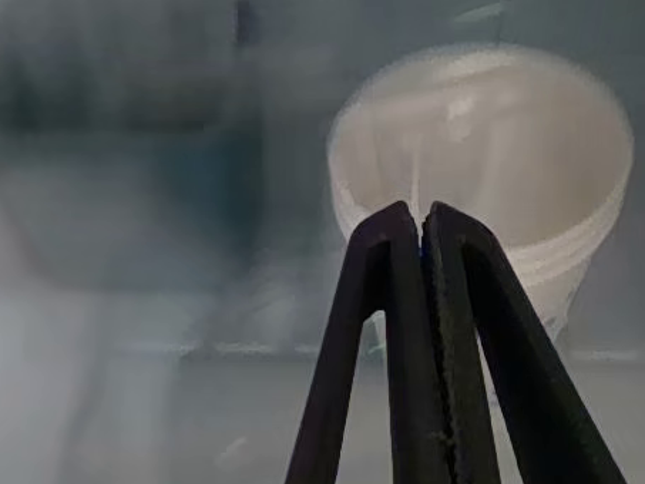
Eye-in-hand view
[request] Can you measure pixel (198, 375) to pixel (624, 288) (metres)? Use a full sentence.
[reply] A straight line from pixel (198, 375) to pixel (624, 288) would be 0.155 m long.
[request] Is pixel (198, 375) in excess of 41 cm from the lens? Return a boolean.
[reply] False
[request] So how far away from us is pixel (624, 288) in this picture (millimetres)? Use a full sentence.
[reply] The distance between the lens and pixel (624, 288) is 332 mm.
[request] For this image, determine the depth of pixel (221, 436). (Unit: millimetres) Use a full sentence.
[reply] From where the picture was taken, pixel (221, 436) is about 304 mm away.
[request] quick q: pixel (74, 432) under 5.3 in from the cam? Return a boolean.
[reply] False
